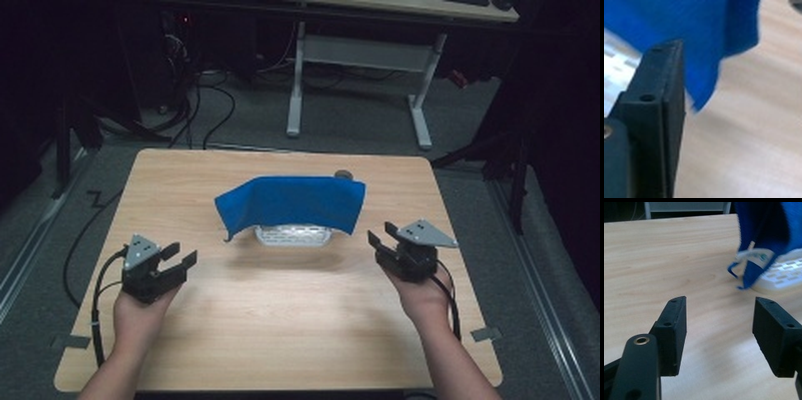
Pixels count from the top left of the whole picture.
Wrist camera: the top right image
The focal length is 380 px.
Q1. the surface at (722,191) or the surface at (725,86) nearer to camera
A: the surface at (725,86)
B: the surface at (722,191)
A1. B

Q2. Where along the depth axis is the surface at (641,176), counting from the camera?
A: 3 inches
B: 1 inch
A2. A

Q3. Ranking the surface at (634,64) and the surface at (780,9) by distance from the camera, which comes out farther?
A: the surface at (634,64)
B: the surface at (780,9)
A3. B

Q4. Please give distance of the surface at (634,64) from the surface at (790,20).
A: 10 inches
B: 6 inches
A4. B

Q5. How far is it from the surface at (780,9) over to the surface at (725,86)?
A: 2 inches
B: 18 inches
C: 5 inches
D: 9 inches
A5. C

Q6. 23 inches: is the surface at (790,20) farther than that from the camera?
A: No
B: Yes
A6. A

Q7. Depth estimate for the surface at (717,195), please.
A: 9 inches
B: 18 inches
A7. A

